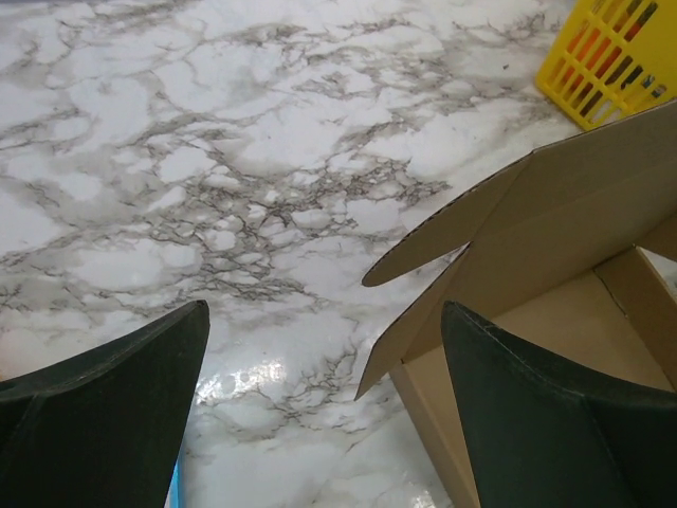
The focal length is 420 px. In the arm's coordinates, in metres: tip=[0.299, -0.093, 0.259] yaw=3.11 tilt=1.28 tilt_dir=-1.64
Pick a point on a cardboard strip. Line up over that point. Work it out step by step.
Cardboard strip: at (630, 277)
Spot straight below the gripper: (299, 384)
Gap right in the image ≈ 0.319 m
Gap up in the image ≈ 0.098 m
Image right, in the arm's axes = (cos(yaw), sin(yaw)) = (cos(3.11), sin(3.11)) = (-1.000, 0.032)
Image up, in the arm's axes = (-sin(yaw), cos(yaw)) = (-0.032, -1.000)
Move = gap right · image right + gap up · image up = 0.319 · (-1.000, 0.032) + 0.098 · (-0.032, -1.000) = (-0.322, -0.088) m
Goal = tip + move = (0.299, -0.093) + (-0.322, -0.088) = (-0.023, -0.181) m
Distance to move = √((-0.322)² + (-0.088)²) = 0.334 m
Lined up already (within 0.02 m)? 0.334 ≥ 0.02, so no
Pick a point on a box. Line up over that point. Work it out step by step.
Box: at (551, 233)
Spot straight below the gripper: (299, 384)
Gap right in the image ≈ 0.137 m
Gap up in the image ≈ 0.065 m
Image right, in the arm's axes = (cos(yaw), sin(yaw)) = (cos(3.11), sin(3.11)) = (-1.000, 0.032)
Image up, in the arm's axes = (-sin(yaw), cos(yaw)) = (-0.032, -1.000)
Move = gap right · image right + gap up · image up = 0.137 · (-1.000, 0.032) + 0.065 · (-0.032, -1.000) = (-0.139, -0.061) m
Goal = tip + move = (0.299, -0.093) + (-0.139, -0.061) = (0.160, -0.154) m
Distance to move = √((-0.139)² + (-0.061)²) = 0.152 m
Lined up already (within 0.02 m)? 0.152 ≥ 0.02, so no
